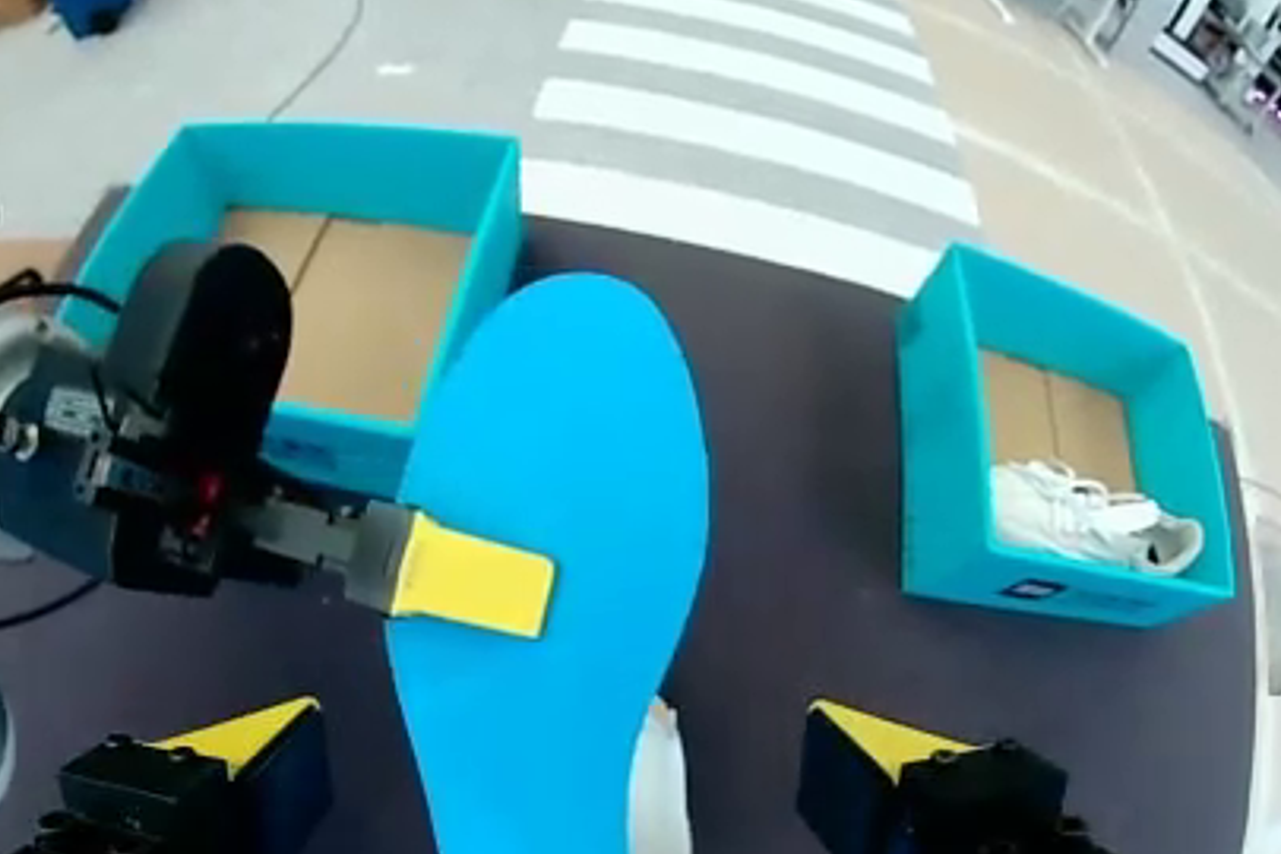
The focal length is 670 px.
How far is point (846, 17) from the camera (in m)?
2.266
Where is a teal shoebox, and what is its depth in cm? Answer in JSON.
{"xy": [390, 222], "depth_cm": 65.0}
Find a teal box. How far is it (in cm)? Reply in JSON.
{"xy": [982, 302], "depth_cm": 56.9}
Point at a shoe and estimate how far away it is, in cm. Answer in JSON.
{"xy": [659, 808], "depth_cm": 39.9}
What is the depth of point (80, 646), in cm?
48.3
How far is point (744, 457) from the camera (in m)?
0.578
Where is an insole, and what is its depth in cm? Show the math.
Location: (561, 434)
Opposite edges: (394, 622), (661, 674)
Size in the image = sqrt((661 - 394)**2 + (674 - 622)**2) = 272 px
Actual size ~ 7.4 cm
Distance from the camera = focal length * actual size / size in the image = 670 * 7.4 / 272 = 18.2 cm
